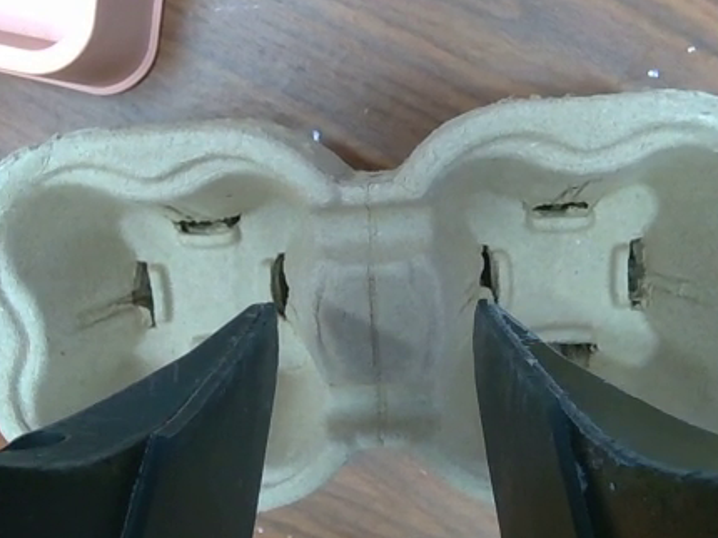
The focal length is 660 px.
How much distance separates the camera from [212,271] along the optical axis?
0.208m

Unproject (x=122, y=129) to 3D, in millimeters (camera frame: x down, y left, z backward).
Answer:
(-35, 59, -163)

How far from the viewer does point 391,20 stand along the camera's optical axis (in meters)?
0.218

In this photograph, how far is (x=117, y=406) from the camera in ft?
0.292

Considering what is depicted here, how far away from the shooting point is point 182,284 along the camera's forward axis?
8.30 inches

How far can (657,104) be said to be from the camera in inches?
5.80

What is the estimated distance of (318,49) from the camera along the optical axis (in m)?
0.222

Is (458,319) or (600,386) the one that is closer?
(600,386)

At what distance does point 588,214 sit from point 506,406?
0.326 feet

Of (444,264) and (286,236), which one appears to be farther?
(286,236)

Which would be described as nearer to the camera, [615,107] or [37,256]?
[615,107]

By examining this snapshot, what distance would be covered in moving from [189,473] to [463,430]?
0.099m

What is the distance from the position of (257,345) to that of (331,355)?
42 millimetres

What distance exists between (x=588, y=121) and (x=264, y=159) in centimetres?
7.7

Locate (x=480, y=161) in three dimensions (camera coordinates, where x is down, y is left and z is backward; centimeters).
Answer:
(-2.6, -2.9, -15.6)

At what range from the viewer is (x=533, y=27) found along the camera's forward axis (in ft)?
0.700

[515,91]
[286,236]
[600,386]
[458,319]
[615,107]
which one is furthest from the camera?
[515,91]

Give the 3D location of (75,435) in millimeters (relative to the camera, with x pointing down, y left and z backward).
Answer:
(19, 32, -76)

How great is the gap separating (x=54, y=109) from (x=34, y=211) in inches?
3.20

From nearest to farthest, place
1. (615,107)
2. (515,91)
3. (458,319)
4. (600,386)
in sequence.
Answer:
1. (600,386)
2. (615,107)
3. (458,319)
4. (515,91)

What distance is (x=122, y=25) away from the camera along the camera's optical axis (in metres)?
0.206

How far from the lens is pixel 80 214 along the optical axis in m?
0.184

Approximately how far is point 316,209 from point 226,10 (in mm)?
106
